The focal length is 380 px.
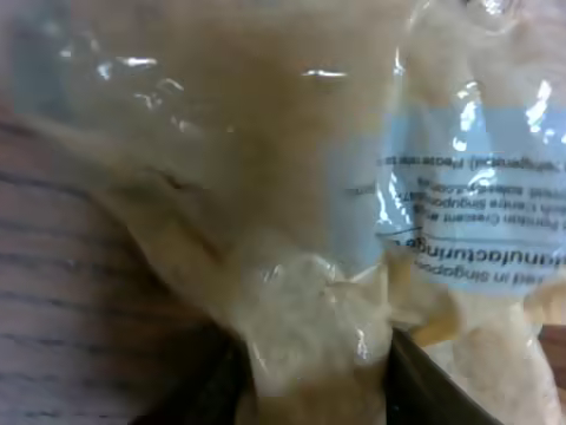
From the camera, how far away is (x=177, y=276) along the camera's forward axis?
0.081 metres

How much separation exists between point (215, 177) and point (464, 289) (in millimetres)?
64

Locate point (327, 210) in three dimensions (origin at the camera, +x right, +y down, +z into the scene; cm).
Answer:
(1.0, 0.0, 8.2)

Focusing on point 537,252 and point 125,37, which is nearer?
point 125,37

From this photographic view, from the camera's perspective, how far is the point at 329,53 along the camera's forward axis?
3.29 inches

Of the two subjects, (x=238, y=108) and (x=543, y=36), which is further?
(x=543, y=36)

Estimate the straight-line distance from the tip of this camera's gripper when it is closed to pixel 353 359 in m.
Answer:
0.022

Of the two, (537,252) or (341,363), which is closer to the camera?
(341,363)

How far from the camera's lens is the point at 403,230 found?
0.089 m

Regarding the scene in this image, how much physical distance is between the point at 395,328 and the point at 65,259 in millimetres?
74

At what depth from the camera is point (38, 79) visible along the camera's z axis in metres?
0.071

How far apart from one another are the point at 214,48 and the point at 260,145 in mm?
22

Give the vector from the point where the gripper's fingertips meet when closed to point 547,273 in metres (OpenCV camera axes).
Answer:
(0.066, -0.017, 0.005)

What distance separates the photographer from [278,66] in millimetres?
82

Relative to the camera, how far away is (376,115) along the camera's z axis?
0.086m

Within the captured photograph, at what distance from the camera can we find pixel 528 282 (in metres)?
0.096

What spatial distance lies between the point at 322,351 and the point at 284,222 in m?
0.027

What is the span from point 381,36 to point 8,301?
97 millimetres

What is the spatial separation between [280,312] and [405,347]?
0.092ft

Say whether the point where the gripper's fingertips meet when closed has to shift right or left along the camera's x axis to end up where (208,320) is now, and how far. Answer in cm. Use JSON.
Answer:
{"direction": "left", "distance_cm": 2.4}

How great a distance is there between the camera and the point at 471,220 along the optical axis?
0.089 m

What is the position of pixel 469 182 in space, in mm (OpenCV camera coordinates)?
(46, -7, 90)

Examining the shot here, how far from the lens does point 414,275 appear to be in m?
0.088

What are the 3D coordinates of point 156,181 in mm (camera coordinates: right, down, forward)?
(-25, -6, 79)
